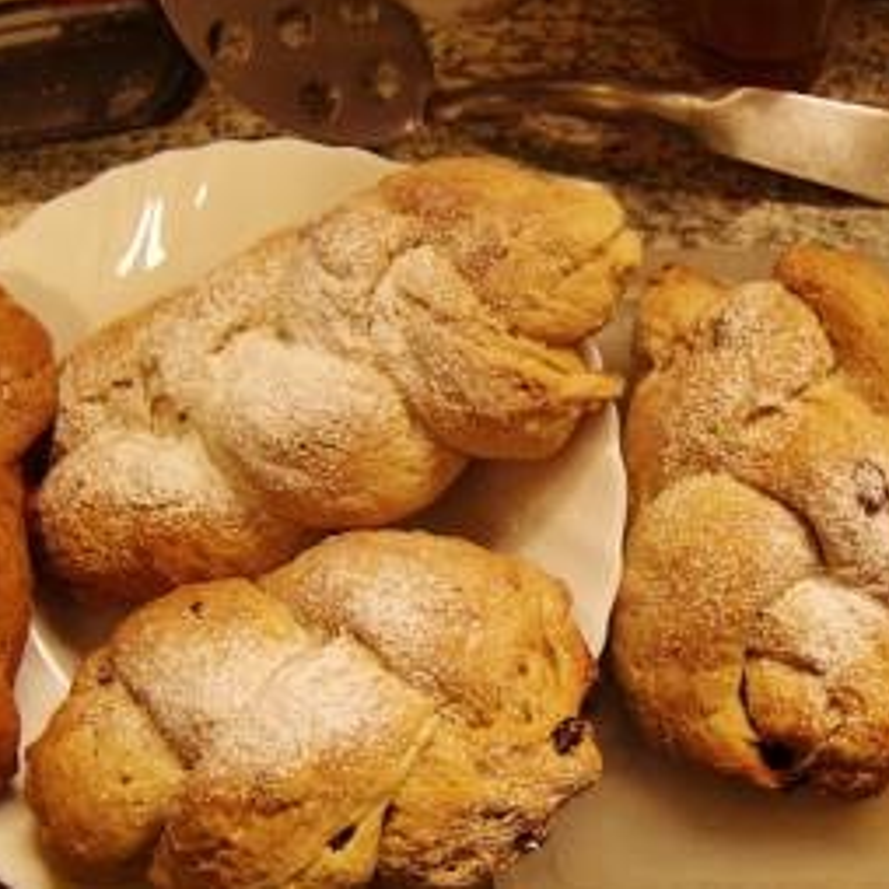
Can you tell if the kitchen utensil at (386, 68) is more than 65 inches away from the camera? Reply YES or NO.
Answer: NO
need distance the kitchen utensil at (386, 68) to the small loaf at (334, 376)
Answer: about 7.7 inches
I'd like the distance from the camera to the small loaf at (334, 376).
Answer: about 25.0 inches
